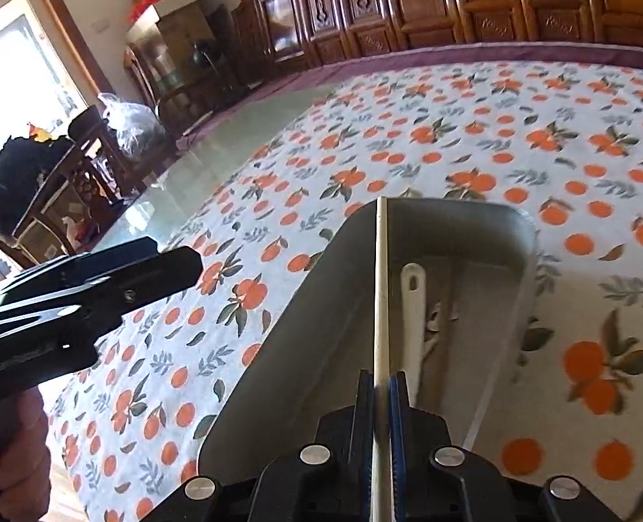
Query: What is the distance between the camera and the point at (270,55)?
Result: 1638 mm
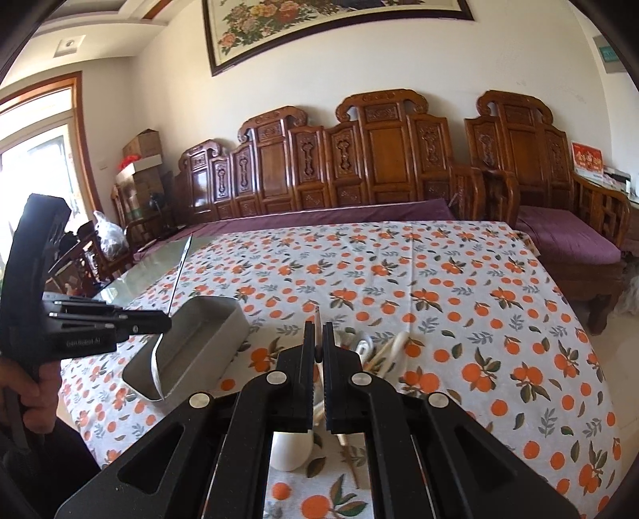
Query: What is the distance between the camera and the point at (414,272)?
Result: 428 mm
